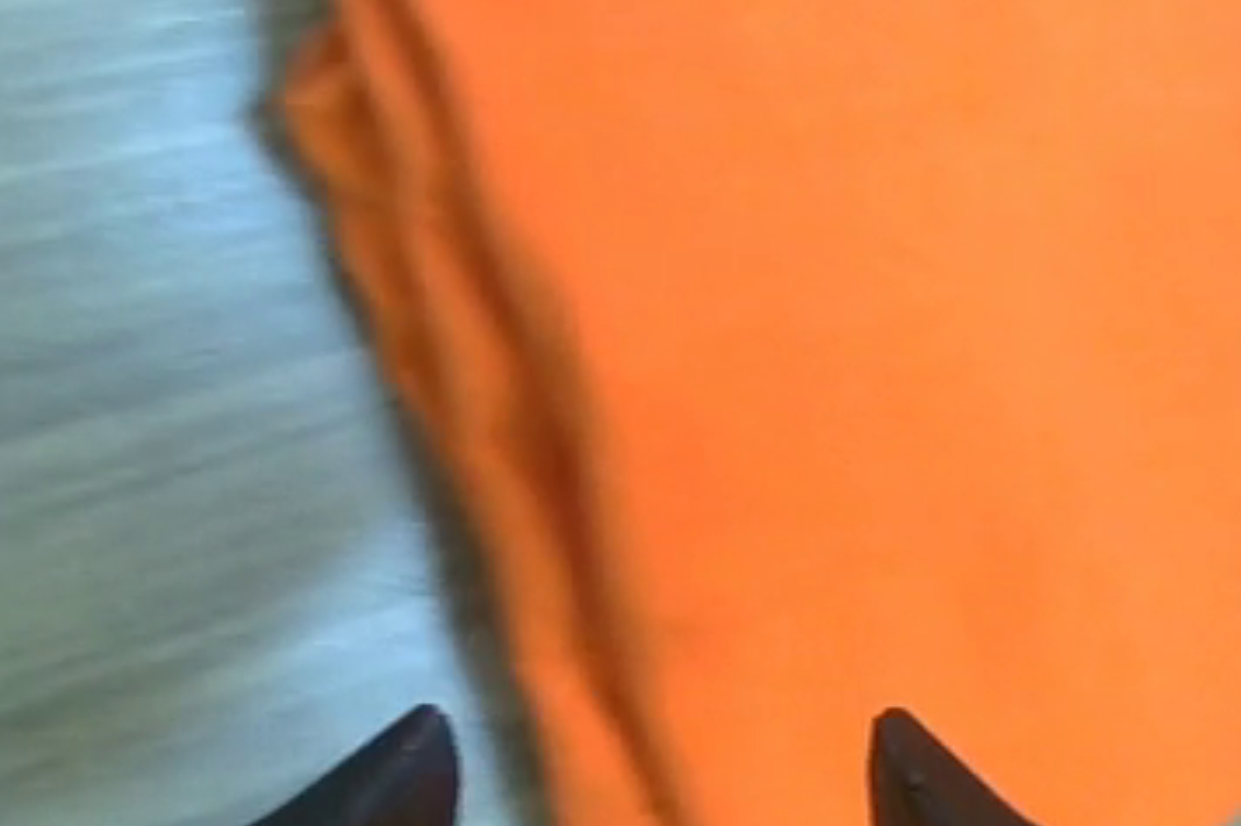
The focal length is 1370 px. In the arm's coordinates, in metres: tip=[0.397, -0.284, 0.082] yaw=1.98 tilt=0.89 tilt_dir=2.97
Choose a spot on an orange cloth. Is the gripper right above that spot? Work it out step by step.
Orange cloth: at (894, 151)
Going straight down, the gripper lands at: (435, 640)
Error right in the picture ≈ 0.062 m
Error up in the picture ≈ 0.070 m
Picture right, in the arm's axes = (cos(yaw), sin(yaw)) = (cos(1.98), sin(1.98)) = (-0.398, 0.917)
Picture up, in the arm's axes = (-sin(yaw), cos(yaw)) = (-0.917, -0.398)
Move = error right × picture right + error up × picture up = 0.062 × (-0.398, 0.917) + 0.070 × (-0.917, -0.398) = (-0.089, 0.029) m
Target = tip + move = (0.397, -0.284) + (-0.089, 0.029) = (0.308, -0.255) m
Length of the move = √((-0.089)² + 0.029²) = 0.094 m
Lined up (within 0.02 m)? 0.094 ≥ 0.02, so no
